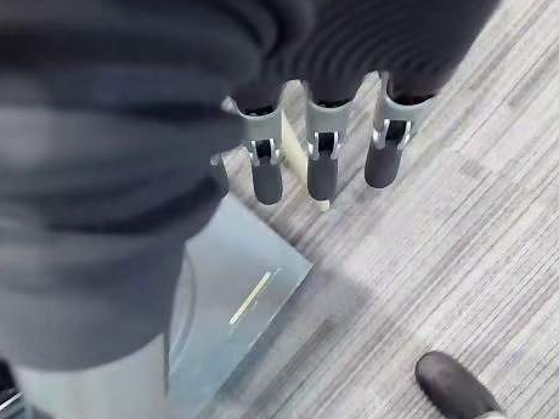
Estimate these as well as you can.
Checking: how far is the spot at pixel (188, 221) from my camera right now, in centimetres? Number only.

6.0

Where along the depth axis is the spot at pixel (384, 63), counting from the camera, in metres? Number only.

0.092

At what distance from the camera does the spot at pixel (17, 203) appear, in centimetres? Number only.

4.8

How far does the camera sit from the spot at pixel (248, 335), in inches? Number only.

23.6

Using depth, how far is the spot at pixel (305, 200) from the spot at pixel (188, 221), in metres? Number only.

0.645

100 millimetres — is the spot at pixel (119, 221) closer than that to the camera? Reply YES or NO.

YES.

